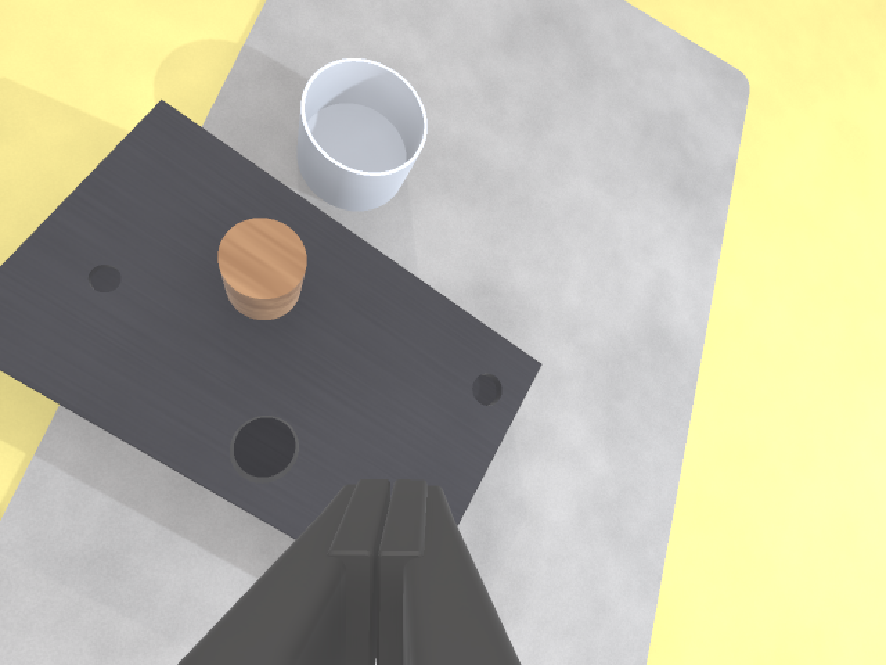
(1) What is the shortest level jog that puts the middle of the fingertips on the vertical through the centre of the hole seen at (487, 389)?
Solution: 0.063 m.
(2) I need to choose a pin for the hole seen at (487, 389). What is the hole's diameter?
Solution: 0.012 m.
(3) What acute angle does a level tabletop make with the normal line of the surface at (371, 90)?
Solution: 0°.
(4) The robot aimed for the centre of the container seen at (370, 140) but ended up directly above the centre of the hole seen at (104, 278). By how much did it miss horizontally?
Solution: 0.110 m.
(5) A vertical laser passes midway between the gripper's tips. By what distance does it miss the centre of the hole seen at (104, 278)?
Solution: 0.110 m.
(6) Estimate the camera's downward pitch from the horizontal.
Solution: 69°.
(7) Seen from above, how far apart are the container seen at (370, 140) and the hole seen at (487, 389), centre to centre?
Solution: 0.117 m.
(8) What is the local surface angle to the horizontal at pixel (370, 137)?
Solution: 0°.
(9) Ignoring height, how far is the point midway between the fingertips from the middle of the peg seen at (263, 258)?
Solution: 0.082 m.
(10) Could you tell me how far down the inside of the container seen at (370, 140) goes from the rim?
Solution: 0.029 m.
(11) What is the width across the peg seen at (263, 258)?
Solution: 0.025 m.
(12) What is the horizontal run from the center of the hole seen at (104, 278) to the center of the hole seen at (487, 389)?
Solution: 0.136 m.
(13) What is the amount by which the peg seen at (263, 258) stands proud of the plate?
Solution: 0.031 m.
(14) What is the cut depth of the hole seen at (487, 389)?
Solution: 0.005 m.
